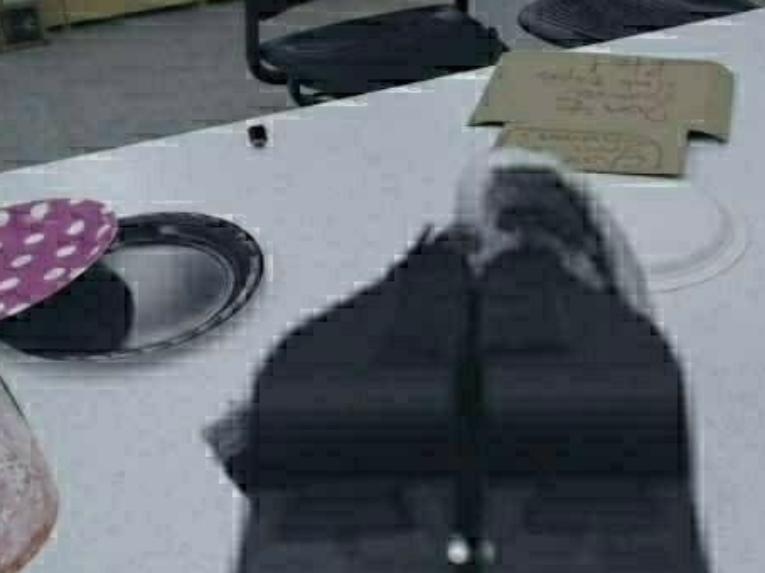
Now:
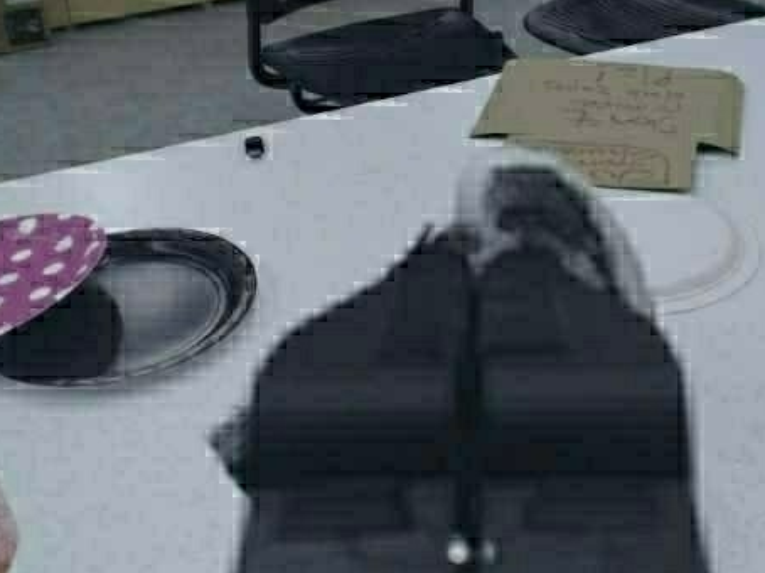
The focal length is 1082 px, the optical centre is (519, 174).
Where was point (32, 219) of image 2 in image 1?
[45, 204]
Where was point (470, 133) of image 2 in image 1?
[470, 121]
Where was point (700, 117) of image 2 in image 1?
[690, 105]
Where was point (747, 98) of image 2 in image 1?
[736, 87]
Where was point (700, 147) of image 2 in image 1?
[690, 134]
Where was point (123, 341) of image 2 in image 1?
[136, 317]
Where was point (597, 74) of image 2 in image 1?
[591, 65]
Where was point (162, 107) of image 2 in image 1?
[159, 104]
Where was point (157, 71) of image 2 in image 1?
[154, 69]
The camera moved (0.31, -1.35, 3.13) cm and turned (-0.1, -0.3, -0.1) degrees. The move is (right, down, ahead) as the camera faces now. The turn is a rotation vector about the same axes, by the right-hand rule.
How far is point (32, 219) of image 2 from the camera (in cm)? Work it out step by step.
In image 1: (45, 204)
Lens distortion: small
Corrected for the turn = (45, 204) rotated by (0.1, 0.3, 0.1) degrees = (52, 201)
Shift in x = 52 - 32 = 20 px
Pixels from centre = 52 - 519 = -467 px
Depth = (focal length * move right - pixels from centre * move ahead) / shift = (1082 * 0.31 - (-467) * 3.13) / 20 = (335.42 - (-1461.71)) / 20 = 1797.13 / 20 = 89.9 cm
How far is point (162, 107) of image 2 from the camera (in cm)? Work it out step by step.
In image 1: (159, 104)
Lens distortion: small
Corrected for the turn = (159, 104) rotated by (0.1, 0.3, 0.1) degrees = (165, 102)
Shift in y = 102 - 107 = -5 px, too small to triangulate
Estimated depth ~ 310.8 cm
